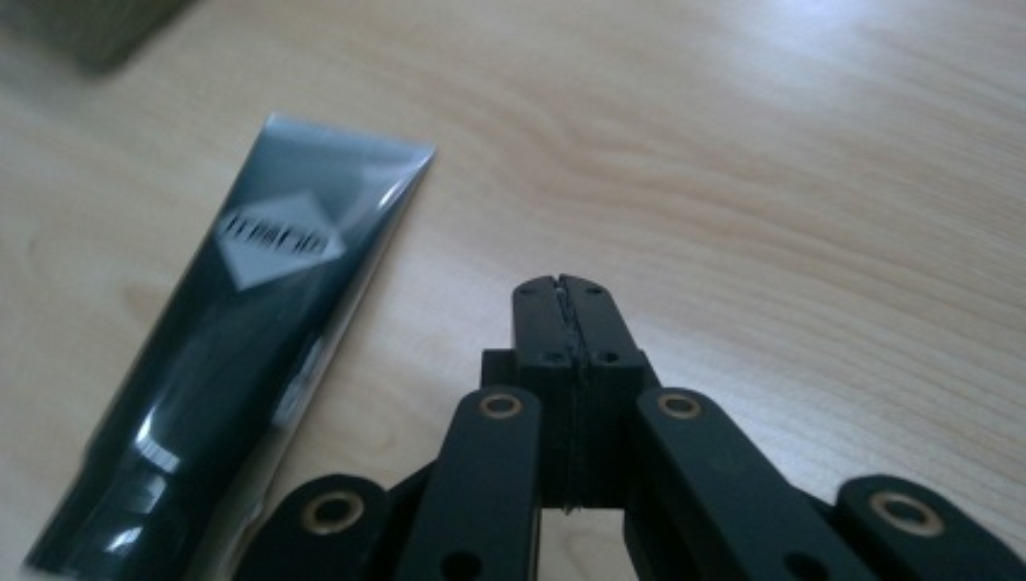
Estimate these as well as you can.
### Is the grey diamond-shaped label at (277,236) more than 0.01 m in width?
Yep

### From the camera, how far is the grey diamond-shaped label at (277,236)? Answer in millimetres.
It's about 155 mm away.

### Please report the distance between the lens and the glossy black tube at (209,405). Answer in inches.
Roughly 5.2 in.

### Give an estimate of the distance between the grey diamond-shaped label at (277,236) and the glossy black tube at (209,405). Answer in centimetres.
It comes to 5.1 cm.

